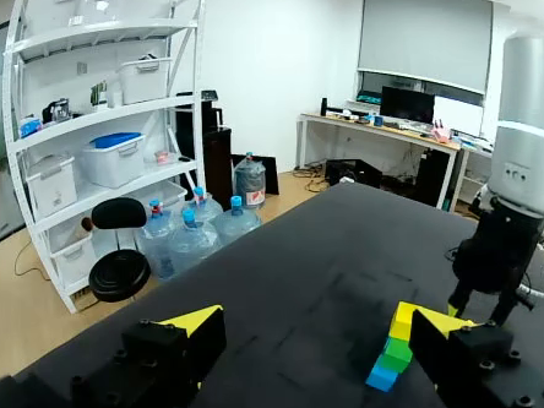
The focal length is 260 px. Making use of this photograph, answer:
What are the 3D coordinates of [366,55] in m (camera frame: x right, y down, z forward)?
(1.088, -1.863, 2.656)

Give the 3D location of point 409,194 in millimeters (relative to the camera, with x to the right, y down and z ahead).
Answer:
(1461, -118, 2475)

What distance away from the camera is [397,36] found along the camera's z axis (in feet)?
7.496

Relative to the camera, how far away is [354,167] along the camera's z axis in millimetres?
2738

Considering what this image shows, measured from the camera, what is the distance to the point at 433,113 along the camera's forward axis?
7.374 ft

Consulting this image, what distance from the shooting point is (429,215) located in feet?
2.010

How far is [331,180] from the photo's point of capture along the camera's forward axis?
2723 mm

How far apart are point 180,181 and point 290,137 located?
1.367 meters

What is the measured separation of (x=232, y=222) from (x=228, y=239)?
94 millimetres

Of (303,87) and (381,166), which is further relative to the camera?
(381,166)

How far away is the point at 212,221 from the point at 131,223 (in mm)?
453

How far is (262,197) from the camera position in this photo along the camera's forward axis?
222.8 centimetres

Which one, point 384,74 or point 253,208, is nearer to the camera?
point 253,208

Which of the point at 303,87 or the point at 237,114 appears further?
the point at 303,87

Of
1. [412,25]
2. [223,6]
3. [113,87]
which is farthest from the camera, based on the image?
[412,25]

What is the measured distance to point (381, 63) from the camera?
8.421 feet

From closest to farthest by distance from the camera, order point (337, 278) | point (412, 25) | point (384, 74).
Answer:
point (337, 278) < point (412, 25) < point (384, 74)

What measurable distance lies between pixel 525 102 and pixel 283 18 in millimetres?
2561

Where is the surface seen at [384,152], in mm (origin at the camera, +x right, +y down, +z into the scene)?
(1352, -648, 2903)

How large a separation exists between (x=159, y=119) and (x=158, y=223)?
860 mm

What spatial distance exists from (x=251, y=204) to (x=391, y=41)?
8.087 feet

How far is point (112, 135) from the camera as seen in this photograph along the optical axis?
4.322 feet

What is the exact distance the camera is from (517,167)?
0.502ft
